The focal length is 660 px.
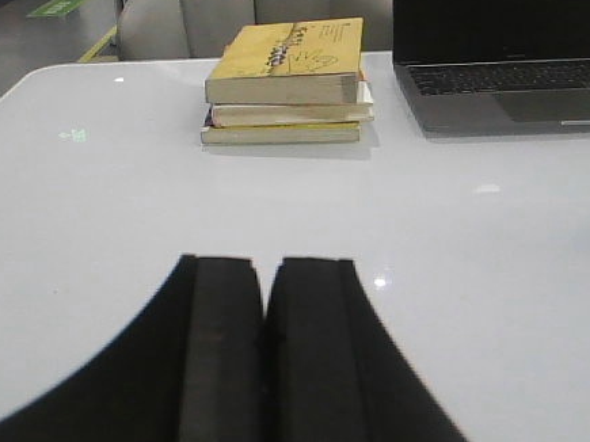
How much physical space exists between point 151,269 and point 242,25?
77.7cm

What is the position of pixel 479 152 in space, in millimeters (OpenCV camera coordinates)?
(165, -62, 601)

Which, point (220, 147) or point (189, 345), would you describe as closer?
point (189, 345)

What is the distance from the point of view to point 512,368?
14.56 inches

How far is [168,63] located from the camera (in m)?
0.878

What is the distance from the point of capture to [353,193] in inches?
21.38

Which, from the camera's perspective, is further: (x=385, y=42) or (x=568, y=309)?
(x=385, y=42)

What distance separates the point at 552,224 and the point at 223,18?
2.570ft

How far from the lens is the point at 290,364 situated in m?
0.087

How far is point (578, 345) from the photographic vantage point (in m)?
0.384

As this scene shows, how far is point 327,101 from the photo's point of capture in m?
0.613

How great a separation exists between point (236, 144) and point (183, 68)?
0.269 m

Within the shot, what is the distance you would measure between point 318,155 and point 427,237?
0.535ft

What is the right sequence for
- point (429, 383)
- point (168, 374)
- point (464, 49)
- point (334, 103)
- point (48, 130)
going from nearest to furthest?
point (168, 374) < point (429, 383) < point (334, 103) < point (48, 130) < point (464, 49)

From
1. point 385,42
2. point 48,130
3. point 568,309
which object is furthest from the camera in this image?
point 385,42

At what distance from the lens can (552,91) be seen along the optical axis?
70.5 centimetres

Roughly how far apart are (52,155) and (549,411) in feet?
1.576

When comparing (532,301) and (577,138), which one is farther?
(577,138)

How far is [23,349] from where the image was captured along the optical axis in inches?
15.32

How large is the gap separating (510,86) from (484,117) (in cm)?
9.9

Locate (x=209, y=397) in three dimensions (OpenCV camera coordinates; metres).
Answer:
(-0.010, 0.021, 0.082)

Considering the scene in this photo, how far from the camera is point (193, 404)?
0.081 metres

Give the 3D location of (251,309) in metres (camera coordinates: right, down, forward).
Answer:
(-0.007, 0.013, 0.101)
